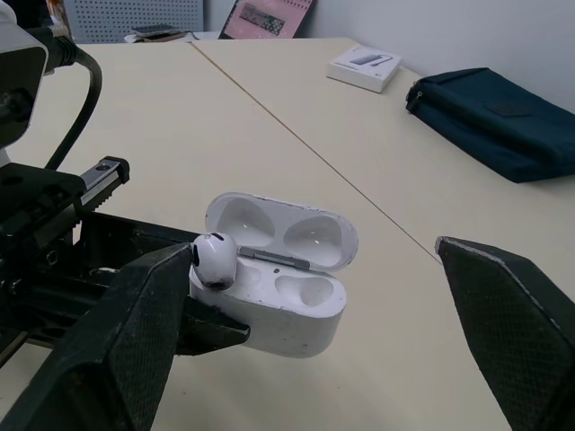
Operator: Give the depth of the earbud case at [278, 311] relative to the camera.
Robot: It's roughly 107 millimetres from the lens.
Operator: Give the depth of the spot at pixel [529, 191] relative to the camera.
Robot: It's roughly 423 millimetres from the lens.
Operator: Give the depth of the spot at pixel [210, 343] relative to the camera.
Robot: It's roughly 114 millimetres from the lens.
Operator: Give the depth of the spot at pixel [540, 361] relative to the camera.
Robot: It's roughly 61 millimetres from the lens.
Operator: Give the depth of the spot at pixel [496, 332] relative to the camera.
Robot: It's roughly 74 millimetres from the lens.
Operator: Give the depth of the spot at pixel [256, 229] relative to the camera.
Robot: It's roughly 127 millimetres from the lens.
